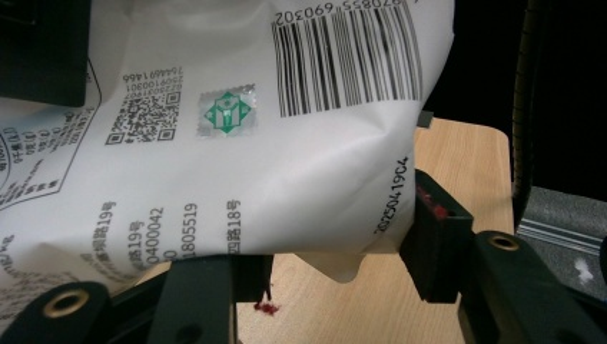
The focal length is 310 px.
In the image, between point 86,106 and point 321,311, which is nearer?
point 86,106

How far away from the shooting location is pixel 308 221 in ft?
0.20

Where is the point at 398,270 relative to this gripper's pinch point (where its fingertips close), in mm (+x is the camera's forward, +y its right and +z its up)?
(94, 54, -58)

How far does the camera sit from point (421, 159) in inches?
12.44

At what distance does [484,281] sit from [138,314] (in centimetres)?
6.8

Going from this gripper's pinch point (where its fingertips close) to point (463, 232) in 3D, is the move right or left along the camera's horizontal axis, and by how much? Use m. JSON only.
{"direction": "right", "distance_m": 0.025}

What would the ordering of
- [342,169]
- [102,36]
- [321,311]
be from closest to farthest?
1. [342,169]
2. [102,36]
3. [321,311]

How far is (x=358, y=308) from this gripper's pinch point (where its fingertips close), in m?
0.11

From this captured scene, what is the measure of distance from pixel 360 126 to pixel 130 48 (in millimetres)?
64

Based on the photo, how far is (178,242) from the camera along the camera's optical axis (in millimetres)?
61

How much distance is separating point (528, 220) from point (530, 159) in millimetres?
1203

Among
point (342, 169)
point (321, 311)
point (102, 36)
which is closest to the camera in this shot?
point (342, 169)

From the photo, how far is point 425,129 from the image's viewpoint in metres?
0.37

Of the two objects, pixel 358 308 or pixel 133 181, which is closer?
pixel 133 181

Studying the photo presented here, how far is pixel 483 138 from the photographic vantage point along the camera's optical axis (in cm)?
34.8

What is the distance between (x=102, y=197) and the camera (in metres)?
0.07

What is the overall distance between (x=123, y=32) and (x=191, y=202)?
2.06 inches

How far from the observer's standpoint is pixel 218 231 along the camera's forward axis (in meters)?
0.06

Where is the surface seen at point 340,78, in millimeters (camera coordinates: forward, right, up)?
(66, 8, 20)

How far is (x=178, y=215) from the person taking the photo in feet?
0.21

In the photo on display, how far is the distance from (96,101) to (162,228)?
4.3cm

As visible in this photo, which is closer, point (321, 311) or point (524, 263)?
point (524, 263)

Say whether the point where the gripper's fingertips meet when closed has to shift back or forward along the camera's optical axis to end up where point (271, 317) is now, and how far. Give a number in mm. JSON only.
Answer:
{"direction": "forward", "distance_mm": 70}

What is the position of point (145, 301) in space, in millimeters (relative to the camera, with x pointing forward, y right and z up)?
(61, -31, -26)

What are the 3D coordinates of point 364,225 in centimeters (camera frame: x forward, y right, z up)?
(6.8, 1.3, -1.2)

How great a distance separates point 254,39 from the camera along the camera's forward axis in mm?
74
